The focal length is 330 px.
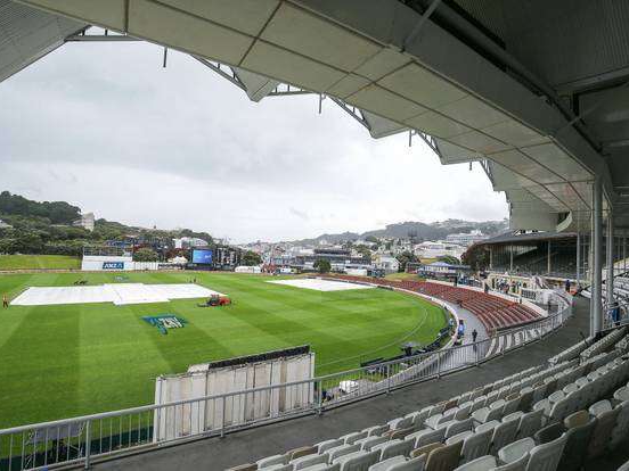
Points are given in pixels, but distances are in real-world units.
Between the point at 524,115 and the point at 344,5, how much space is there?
5030 mm

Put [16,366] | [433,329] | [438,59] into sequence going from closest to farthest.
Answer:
[438,59] < [16,366] < [433,329]

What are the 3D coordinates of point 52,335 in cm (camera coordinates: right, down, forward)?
(-1538, 586, 1947)

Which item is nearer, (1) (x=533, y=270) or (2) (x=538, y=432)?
(2) (x=538, y=432)

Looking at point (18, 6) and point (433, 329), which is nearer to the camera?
point (18, 6)

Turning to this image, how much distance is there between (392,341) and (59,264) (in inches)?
3104

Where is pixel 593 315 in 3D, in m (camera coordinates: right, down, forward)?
(10.54, 3.04, 12.84)

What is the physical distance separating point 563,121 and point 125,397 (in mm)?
16269

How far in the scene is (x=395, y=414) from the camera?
7284 millimetres

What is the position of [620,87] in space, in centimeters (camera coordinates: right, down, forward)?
(799, -388, 886)

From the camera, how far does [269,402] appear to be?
8.23 meters

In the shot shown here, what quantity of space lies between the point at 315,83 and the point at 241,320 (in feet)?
74.1

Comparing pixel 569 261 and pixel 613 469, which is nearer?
pixel 613 469

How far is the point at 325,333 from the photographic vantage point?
2298 centimetres

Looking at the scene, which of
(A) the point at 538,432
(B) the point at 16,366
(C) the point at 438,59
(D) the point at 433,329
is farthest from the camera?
(D) the point at 433,329

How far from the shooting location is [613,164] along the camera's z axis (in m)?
15.1

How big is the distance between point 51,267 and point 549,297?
276ft

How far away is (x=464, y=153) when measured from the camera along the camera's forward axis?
52.9 ft

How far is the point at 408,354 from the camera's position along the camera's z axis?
57.3ft

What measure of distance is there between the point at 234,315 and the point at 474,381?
21.3 meters

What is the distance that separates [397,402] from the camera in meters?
7.93

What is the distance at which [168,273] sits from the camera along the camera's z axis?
67337 mm

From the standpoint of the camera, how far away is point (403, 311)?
33.8 meters
